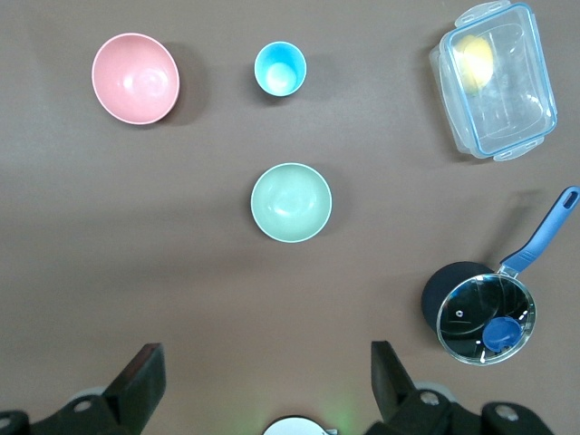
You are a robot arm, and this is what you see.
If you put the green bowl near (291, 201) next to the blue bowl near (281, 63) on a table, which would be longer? The green bowl
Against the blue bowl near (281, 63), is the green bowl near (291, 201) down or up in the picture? Down
